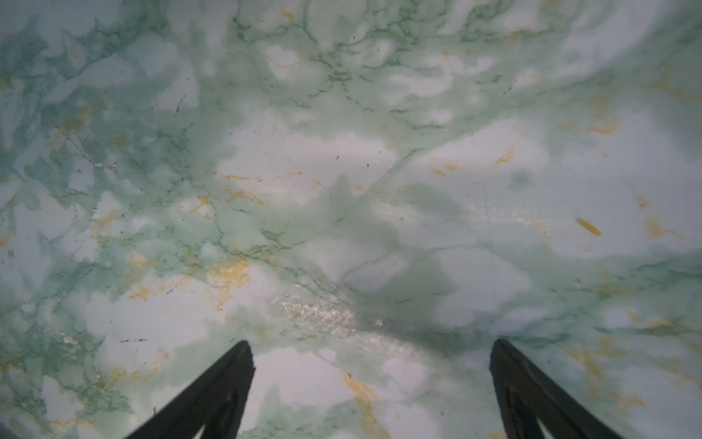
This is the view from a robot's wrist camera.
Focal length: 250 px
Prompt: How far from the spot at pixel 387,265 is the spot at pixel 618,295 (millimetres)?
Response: Around 99 mm.

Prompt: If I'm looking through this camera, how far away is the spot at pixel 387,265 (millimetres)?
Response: That's 130 mm.

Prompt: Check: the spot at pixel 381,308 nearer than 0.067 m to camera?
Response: Nope.

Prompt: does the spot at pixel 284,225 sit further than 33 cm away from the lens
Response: Nope.

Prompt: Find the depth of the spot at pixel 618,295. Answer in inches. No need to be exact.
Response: 4 in.

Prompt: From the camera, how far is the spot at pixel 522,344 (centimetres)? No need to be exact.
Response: I'd say 11 cm.

